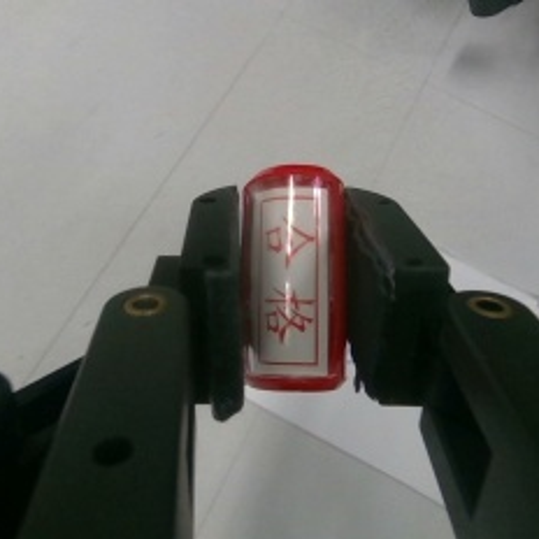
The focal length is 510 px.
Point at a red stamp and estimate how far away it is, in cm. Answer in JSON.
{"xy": [293, 279], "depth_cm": 9.8}
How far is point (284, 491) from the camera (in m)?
0.204
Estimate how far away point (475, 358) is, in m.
0.070
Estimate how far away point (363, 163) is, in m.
0.262
